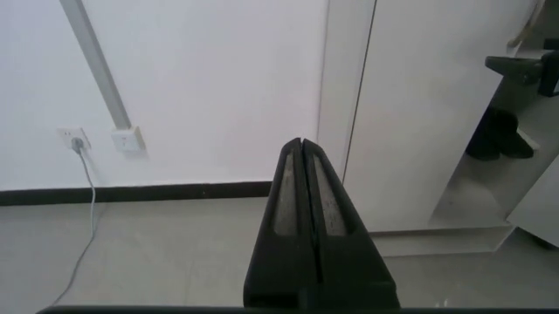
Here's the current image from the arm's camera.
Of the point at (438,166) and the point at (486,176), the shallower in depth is the point at (438,166).
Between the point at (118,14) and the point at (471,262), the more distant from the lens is the point at (471,262).
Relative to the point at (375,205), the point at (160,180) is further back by 8.5 inches.
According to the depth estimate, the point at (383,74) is 15.1 inches from the camera.
